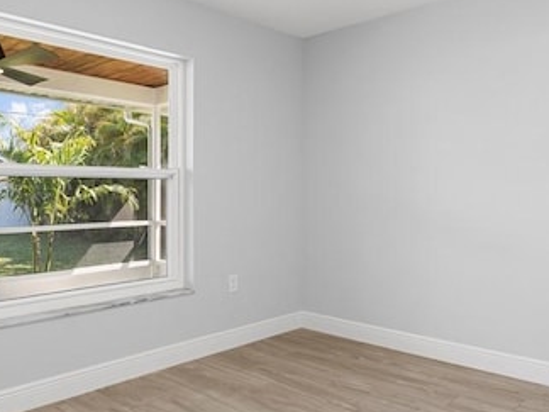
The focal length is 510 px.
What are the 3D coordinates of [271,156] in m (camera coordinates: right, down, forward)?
(0.00, -0.39, 4.20)

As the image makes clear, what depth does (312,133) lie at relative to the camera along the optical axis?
14.3ft

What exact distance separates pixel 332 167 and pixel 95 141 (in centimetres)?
179

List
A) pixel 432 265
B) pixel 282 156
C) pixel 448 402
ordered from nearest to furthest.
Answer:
pixel 448 402 < pixel 432 265 < pixel 282 156

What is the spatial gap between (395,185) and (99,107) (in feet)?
6.85

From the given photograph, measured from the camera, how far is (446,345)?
3.40 metres

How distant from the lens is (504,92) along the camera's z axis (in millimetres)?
3115

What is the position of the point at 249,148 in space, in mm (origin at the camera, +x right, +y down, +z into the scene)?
(-174, -443, 4036)

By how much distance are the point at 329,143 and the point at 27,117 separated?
215 cm

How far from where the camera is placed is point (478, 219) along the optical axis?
326 cm

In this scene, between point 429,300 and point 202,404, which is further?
point 429,300

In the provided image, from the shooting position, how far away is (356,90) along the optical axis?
157 inches

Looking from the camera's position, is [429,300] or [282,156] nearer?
[429,300]

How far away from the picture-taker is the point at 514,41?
3066 millimetres

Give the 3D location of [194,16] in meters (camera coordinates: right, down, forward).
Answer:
(-0.54, -1.31, 3.67)

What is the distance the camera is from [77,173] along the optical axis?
10.5 ft

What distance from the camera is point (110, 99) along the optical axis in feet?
11.6

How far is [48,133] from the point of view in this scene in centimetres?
322

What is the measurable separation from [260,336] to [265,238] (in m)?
0.78

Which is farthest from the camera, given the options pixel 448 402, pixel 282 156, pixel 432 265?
pixel 282 156

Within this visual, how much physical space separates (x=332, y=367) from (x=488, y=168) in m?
1.66

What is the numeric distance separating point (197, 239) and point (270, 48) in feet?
5.44

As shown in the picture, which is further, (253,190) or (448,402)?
(253,190)
